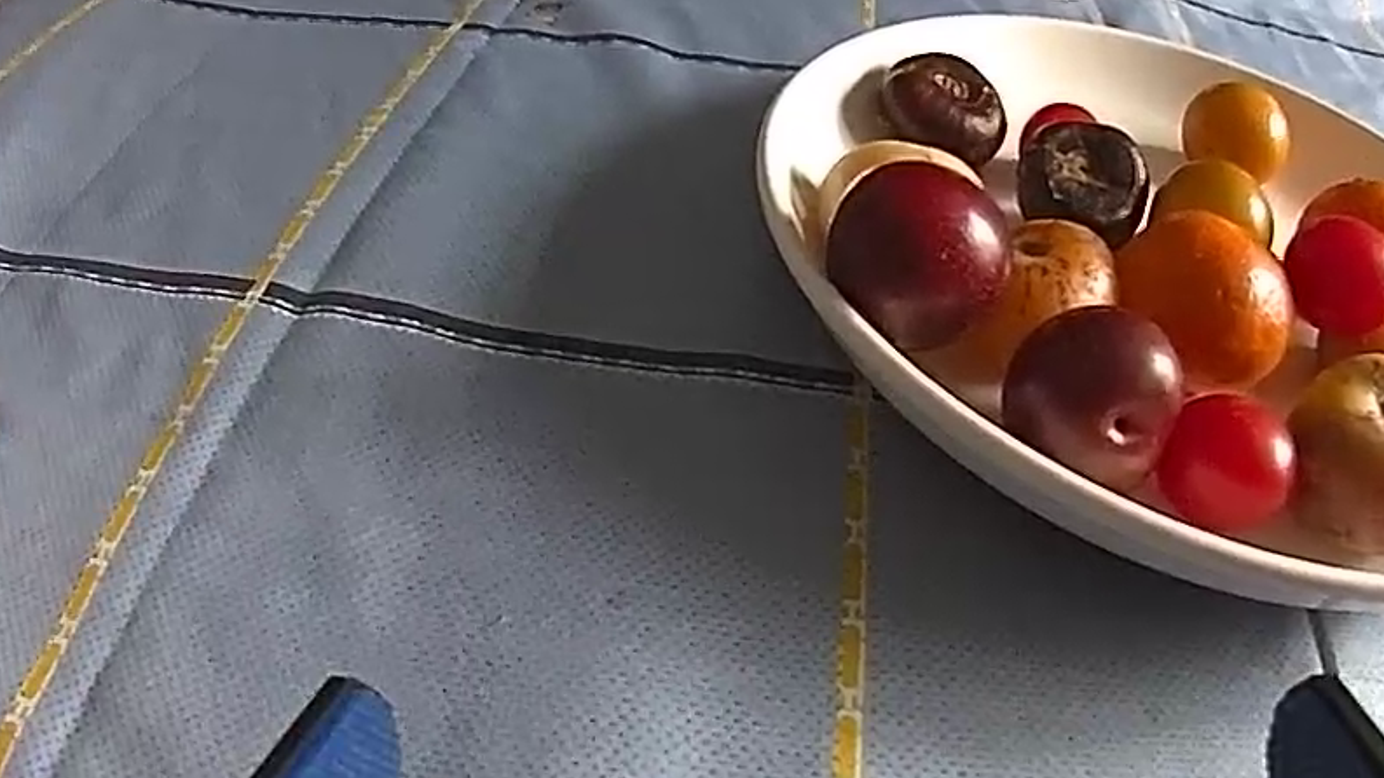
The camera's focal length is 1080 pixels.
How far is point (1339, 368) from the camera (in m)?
0.225
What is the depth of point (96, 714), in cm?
16.0
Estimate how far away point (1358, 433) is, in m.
0.212
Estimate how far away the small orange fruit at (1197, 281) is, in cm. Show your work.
Actual size ≈ 4.5 cm
Edges: (1151, 224), (1270, 373)
Size in the image = √((1270 − 1151)² + (373 − 224)²) = 191 px
Depth = focal length × actual size / size in the image = 1080 × 4.5 / 191 = 25.4 cm
